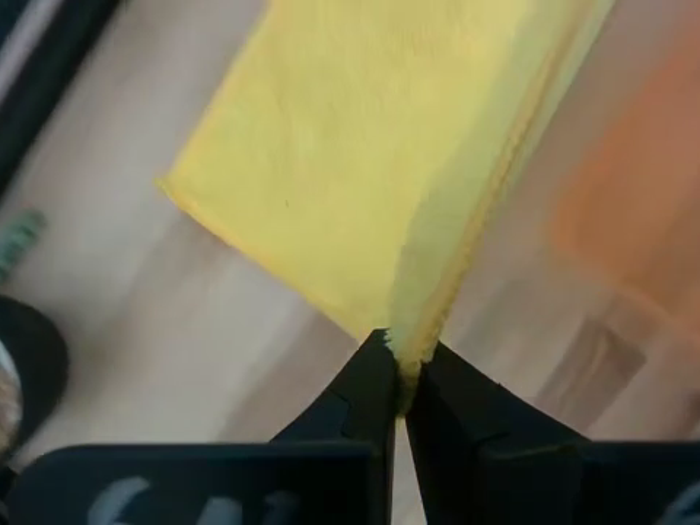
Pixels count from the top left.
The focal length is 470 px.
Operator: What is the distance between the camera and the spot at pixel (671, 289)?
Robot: About 25.2 centimeters.
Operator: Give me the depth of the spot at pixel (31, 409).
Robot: The camera is 24.0 centimeters from the spot at pixel (31, 409).
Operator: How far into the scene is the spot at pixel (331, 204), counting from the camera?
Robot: Roughly 26.1 centimeters from the viewpoint.
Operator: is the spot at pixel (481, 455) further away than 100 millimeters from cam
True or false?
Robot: false
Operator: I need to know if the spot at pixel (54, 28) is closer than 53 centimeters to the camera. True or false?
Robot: true
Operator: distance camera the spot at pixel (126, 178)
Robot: The camera is 27.8 centimeters from the spot at pixel (126, 178).
